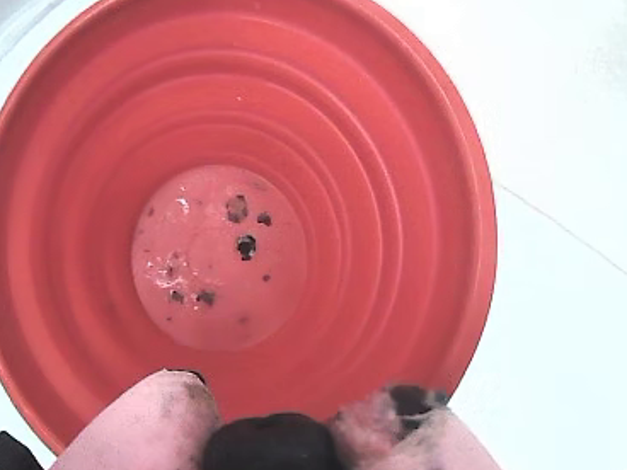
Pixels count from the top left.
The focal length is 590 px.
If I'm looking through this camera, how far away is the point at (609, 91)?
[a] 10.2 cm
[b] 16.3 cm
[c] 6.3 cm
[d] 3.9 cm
b
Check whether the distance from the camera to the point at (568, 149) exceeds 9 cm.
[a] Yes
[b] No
a
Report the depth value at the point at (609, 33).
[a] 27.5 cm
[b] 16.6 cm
b
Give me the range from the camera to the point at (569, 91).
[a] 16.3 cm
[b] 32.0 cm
a
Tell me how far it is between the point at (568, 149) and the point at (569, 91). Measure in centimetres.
1.6 cm
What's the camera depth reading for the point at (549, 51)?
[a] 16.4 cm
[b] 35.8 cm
a
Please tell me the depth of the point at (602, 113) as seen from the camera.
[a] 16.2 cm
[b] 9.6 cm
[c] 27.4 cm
a
